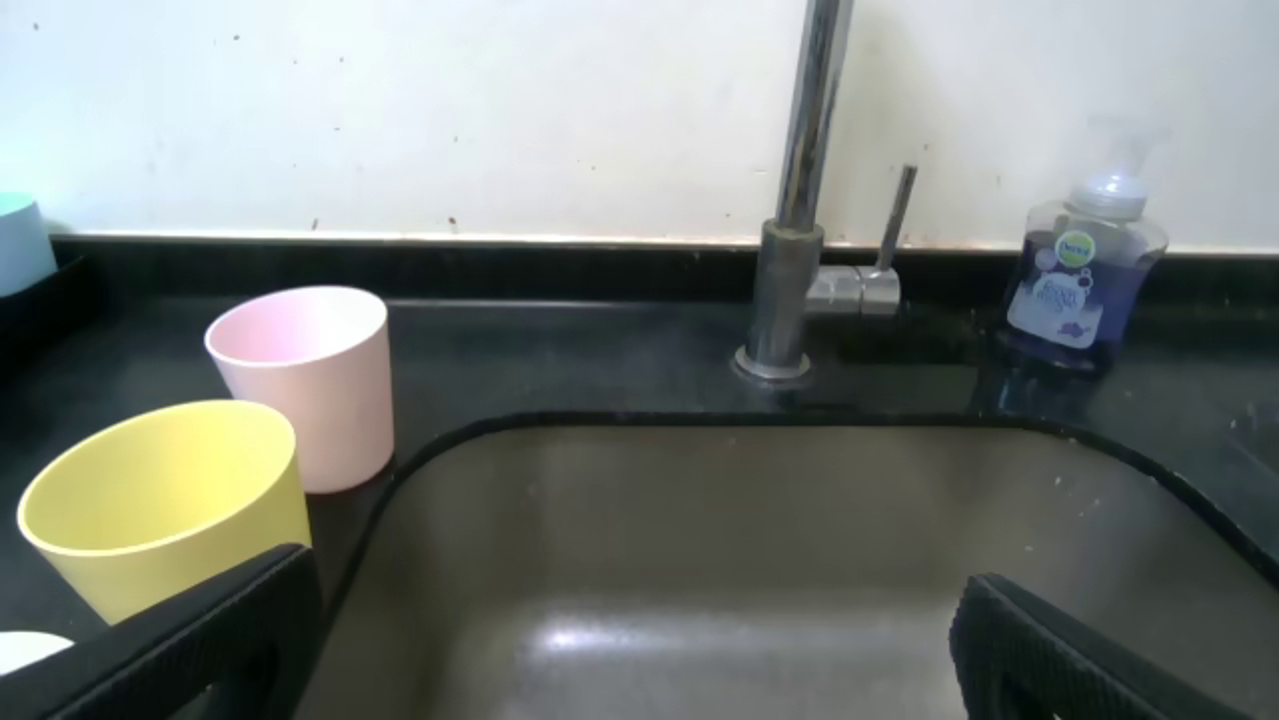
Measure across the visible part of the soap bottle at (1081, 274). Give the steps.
Actual size ≈ 15.9 cm
Endpoints: (1051, 362), (1134, 126)
Apparent size = √((1134 - 1051)² + (362 - 126)²) = 250 px
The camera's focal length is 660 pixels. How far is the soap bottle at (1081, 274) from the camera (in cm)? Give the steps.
Distance = focal length × actual size / apparent size = 660 × 15.9 / 250 = 42.0 cm
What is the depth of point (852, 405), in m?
0.411
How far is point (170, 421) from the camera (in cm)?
23.9
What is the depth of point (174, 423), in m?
0.240
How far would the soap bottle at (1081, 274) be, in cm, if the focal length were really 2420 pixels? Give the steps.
Distance = focal length × actual size / apparent size = 2420 × 15.9 / 250 = 153.9 cm
